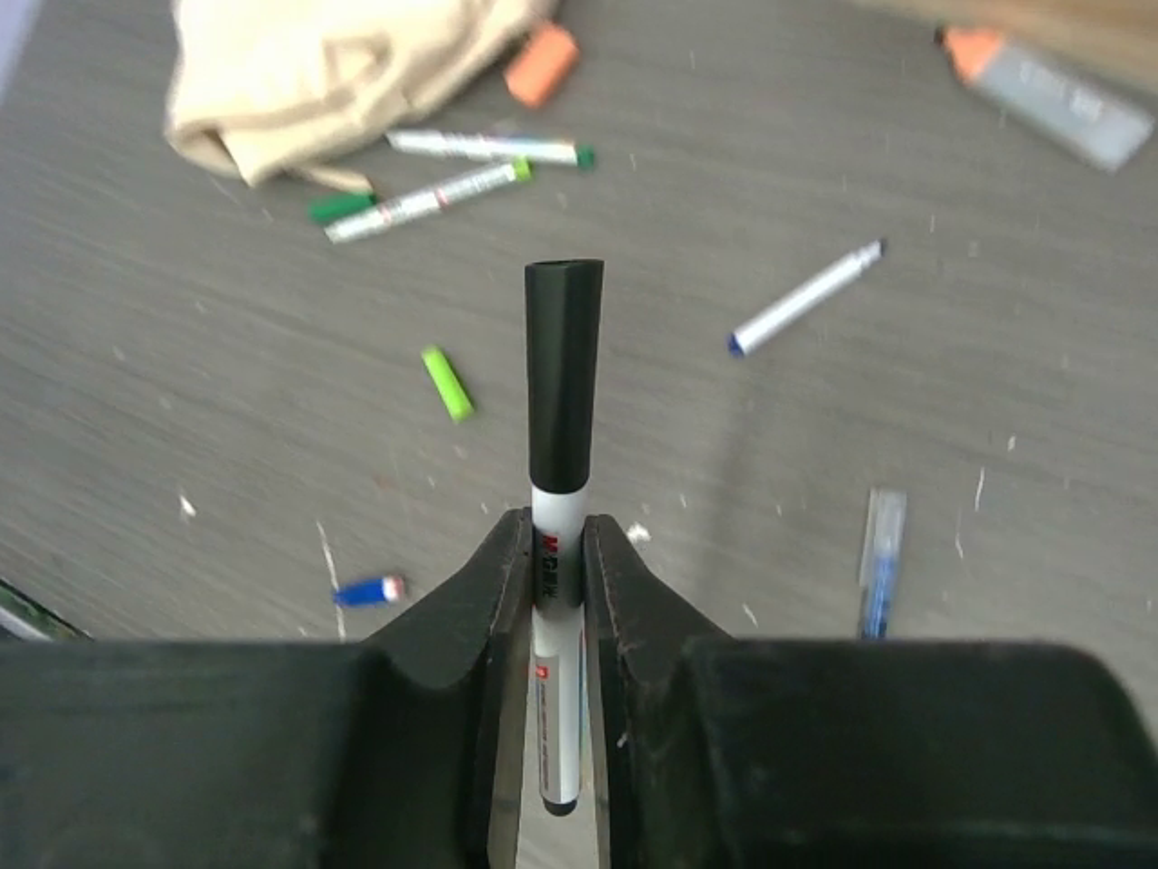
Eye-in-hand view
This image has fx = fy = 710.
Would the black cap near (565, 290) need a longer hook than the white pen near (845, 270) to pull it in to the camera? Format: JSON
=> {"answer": "no"}
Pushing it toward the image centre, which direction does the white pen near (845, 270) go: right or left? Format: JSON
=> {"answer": "left"}
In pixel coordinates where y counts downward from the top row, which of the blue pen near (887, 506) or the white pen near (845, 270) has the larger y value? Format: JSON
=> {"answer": "the blue pen"}
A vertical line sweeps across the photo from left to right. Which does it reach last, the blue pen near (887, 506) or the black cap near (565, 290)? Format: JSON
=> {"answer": "the blue pen"}
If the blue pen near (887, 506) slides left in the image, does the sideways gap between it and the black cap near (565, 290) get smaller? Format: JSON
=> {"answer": "yes"}
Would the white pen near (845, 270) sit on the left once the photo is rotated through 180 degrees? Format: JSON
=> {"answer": "yes"}
